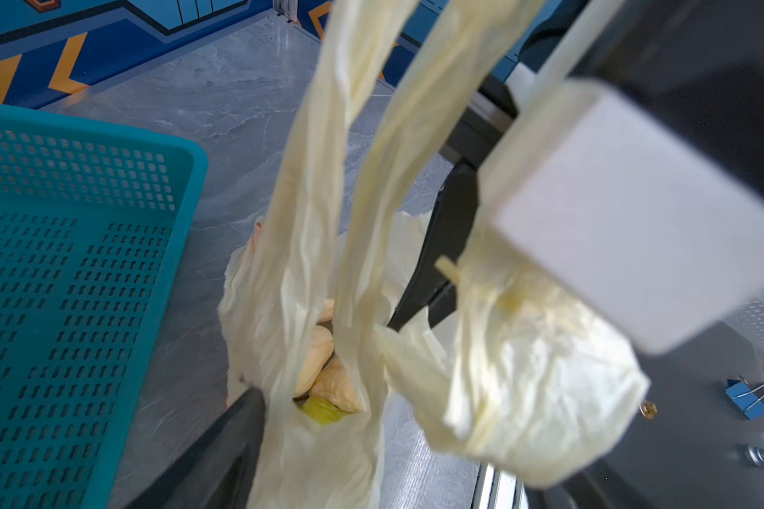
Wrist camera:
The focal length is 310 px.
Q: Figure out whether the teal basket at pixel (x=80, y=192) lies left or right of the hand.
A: left
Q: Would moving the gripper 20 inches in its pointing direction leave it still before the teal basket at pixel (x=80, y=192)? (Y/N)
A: N
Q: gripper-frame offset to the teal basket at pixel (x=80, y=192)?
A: left 14.0 inches / down 1.5 inches / forward 10.7 inches
